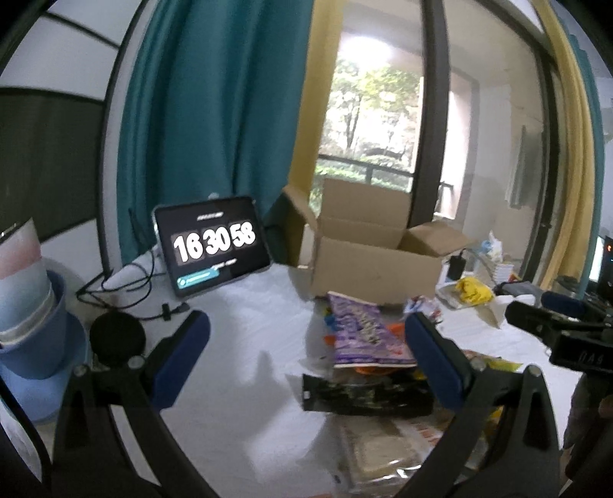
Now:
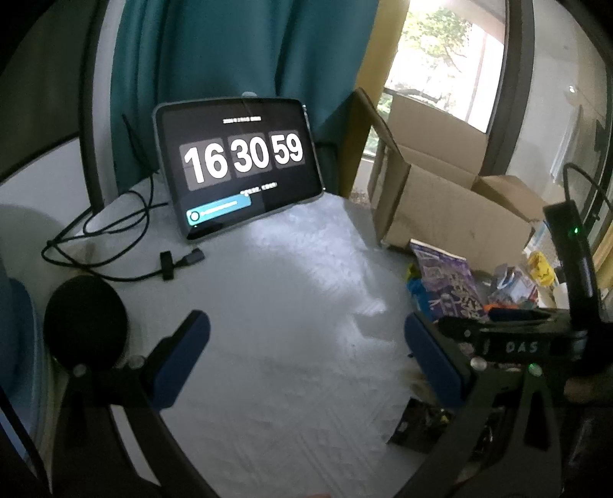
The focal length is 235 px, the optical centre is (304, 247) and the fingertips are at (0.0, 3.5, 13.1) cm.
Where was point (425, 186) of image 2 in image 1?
[333, 251]
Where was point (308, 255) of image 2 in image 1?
[258, 306]
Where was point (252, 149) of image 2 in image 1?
[218, 237]
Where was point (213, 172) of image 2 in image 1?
[193, 254]
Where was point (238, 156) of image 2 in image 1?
[208, 243]
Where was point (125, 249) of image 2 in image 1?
[138, 300]
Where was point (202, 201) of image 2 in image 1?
[187, 272]
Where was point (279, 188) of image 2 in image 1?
[238, 263]
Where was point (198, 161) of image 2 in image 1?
[183, 246]
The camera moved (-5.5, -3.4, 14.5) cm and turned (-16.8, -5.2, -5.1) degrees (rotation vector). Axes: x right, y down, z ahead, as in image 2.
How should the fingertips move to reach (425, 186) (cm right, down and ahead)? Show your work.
Match in image 1: (333, 251)
Lens distortion: too large to triangulate
Estimated depth: about 25.6 cm
Right of the camera: about 14.9 cm
Down from the camera: about -7.5 cm
Offset = (right, down, depth) - fingertips = (14.9, -7.5, 25.6) - (0.0, 3.5, 13.1) = (14.9, -11.0, 12.5) cm
Would the fingertips close on that exact spot? no
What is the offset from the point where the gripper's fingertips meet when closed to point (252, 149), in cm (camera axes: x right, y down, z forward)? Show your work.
Match in image 1: (218, 237)
Lens distortion: too large to triangulate
Estimated depth: about 29.6 cm
Right of the camera: about -7.1 cm
Down from the camera: about -13.4 cm
Offset = (right, down, depth) - fingertips = (-7.1, -13.4, 29.6) - (0.0, 3.5, 13.1) = (-7.1, -16.9, 16.5) cm
Would the fingertips close on that exact spot? no
